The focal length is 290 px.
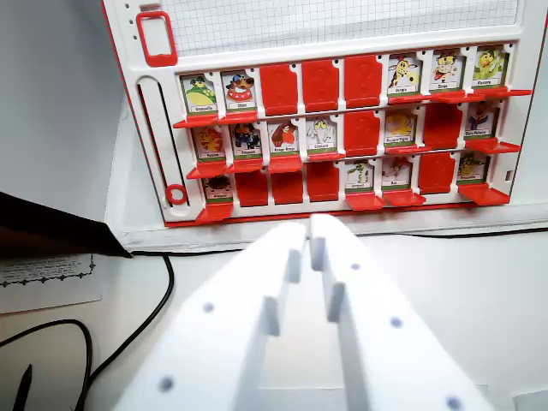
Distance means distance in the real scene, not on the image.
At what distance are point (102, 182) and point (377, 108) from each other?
265 mm

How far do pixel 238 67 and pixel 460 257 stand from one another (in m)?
0.254

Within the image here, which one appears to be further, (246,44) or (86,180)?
(86,180)

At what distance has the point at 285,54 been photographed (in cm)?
22.4

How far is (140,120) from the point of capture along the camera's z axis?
0.245 meters

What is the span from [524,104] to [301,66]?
18.0 cm

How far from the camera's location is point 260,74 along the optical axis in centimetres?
23.1

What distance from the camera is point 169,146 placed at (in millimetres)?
254

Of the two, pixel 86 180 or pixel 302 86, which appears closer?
pixel 302 86

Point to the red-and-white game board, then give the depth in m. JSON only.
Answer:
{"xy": [145, 128], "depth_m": 0.248}

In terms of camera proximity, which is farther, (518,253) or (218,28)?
(518,253)

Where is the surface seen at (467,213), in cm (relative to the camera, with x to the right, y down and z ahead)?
(17.7, 1.8, 27.4)

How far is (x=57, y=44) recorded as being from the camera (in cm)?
24.9

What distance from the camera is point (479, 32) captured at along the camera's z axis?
8.56 inches

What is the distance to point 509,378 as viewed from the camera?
8.47 inches

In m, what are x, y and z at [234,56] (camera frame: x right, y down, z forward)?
(-0.031, -0.105, 0.226)

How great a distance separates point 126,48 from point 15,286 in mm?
254

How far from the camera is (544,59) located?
8.96 inches
